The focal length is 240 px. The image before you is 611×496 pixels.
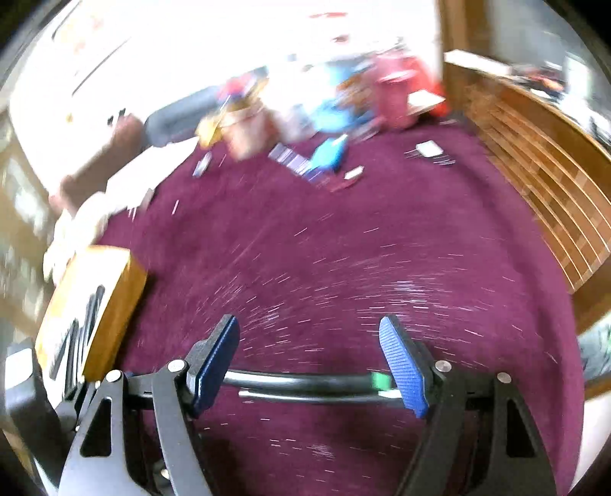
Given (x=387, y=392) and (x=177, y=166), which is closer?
(x=387, y=392)

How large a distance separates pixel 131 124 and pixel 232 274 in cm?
189.5

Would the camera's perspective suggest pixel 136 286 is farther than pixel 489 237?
Yes

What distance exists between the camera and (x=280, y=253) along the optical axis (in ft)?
0.786

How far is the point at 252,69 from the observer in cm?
117.5

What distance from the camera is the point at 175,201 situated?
0.367 meters

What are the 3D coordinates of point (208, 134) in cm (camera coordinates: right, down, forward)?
(-24.2, -30.4, 48.3)

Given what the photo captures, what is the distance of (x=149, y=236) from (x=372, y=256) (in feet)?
1.113

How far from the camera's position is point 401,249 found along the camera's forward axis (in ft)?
0.697

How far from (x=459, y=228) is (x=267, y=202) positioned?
235mm

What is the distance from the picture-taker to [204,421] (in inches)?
5.72

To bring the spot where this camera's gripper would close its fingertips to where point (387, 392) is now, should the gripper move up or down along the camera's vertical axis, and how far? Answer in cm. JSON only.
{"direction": "down", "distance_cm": 4.8}

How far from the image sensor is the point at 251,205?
11.92 inches

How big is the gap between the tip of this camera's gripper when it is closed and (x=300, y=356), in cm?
5.8

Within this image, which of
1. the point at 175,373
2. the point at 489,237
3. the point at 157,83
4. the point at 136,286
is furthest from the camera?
the point at 157,83

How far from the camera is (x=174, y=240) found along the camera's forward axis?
29.6cm

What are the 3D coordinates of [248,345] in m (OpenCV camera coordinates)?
(-0.049, 0.073, 0.184)

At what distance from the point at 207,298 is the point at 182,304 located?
3.3 cm

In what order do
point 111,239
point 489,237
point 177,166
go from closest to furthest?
point 489,237, point 111,239, point 177,166

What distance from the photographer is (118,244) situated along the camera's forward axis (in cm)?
33.9

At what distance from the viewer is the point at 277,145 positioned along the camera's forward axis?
39.8 centimetres

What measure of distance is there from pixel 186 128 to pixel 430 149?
1550mm

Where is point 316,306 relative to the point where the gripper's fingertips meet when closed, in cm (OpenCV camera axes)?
(0.7, 0.4, 6.6)

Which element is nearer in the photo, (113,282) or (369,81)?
(113,282)

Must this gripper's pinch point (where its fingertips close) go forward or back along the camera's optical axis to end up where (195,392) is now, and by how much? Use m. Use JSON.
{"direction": "back", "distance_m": 0.066}

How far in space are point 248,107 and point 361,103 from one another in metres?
0.190

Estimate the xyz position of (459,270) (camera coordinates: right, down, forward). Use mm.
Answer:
(140, 11, 184)
